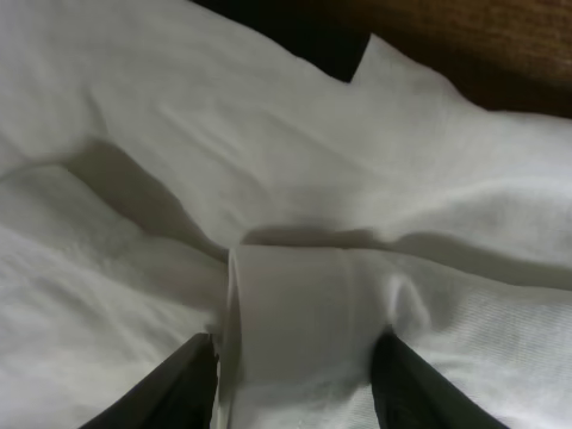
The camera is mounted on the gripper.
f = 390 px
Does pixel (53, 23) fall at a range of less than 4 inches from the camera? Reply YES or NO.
YES
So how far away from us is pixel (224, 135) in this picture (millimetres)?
76 millimetres
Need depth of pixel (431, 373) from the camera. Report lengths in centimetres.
7.1 centimetres
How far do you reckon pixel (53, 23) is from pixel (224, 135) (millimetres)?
35 millimetres
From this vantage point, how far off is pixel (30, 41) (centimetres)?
7.1 centimetres
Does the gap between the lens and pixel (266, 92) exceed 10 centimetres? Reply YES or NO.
NO
